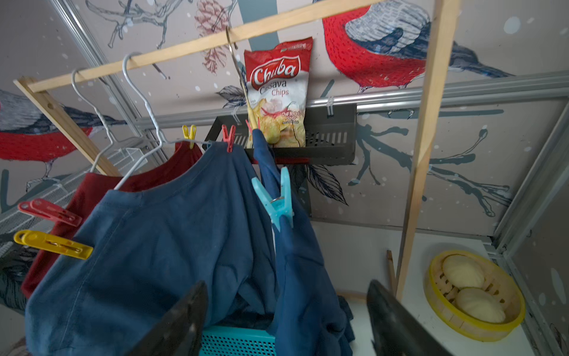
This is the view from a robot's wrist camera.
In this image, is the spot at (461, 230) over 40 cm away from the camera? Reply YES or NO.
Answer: YES
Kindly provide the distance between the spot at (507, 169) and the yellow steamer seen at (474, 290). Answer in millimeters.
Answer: 299 mm
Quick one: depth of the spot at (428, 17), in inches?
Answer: 15.4 in
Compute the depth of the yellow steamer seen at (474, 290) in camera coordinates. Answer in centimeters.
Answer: 44.6 cm
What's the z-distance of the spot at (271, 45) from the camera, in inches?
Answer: 20.0 in
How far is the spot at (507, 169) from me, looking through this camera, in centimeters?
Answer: 51.0 cm
